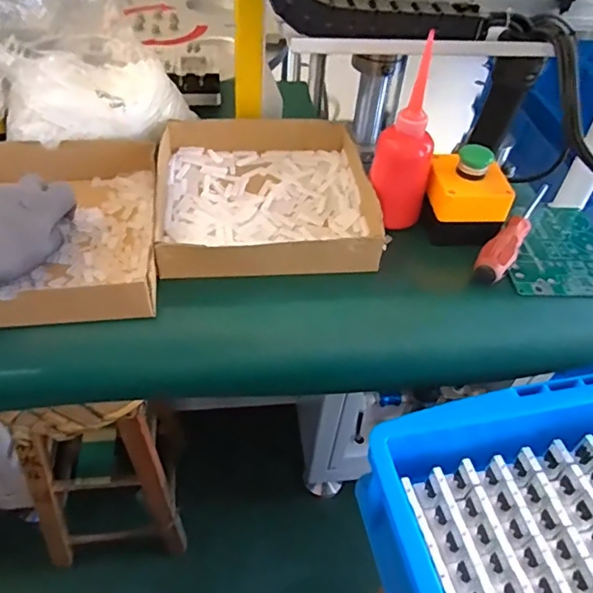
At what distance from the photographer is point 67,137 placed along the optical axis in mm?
575

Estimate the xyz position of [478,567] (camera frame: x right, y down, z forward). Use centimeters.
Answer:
(15.2, 22.7, 43.0)

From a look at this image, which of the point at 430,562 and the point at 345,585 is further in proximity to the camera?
the point at 345,585

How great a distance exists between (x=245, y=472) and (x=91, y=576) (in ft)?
1.345

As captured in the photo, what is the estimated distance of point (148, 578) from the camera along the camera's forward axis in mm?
1120

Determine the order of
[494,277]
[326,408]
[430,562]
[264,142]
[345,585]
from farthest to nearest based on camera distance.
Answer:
[345,585], [326,408], [264,142], [494,277], [430,562]

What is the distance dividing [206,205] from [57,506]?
69.0cm

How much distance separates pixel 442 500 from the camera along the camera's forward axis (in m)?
0.475

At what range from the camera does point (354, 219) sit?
572mm

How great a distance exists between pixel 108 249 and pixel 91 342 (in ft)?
0.320

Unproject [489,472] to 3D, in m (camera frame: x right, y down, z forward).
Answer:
(0.187, 0.171, 0.502)

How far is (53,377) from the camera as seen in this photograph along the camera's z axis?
1.602 ft

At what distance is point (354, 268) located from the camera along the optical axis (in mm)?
511

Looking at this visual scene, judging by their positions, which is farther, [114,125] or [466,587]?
[114,125]

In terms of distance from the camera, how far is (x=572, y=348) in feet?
1.755

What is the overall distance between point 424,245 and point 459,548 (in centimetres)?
29.8

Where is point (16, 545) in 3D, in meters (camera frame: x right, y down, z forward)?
(-0.624, 0.556, 1.136)

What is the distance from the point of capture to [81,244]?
1.707 feet

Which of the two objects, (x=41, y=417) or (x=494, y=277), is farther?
(x=41, y=417)

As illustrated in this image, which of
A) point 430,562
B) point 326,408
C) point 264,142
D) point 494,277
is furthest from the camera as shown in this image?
point 326,408

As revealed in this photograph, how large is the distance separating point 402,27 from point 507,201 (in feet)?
0.699

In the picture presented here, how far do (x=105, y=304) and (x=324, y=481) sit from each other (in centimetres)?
95.4

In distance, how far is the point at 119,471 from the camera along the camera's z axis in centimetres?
93.8
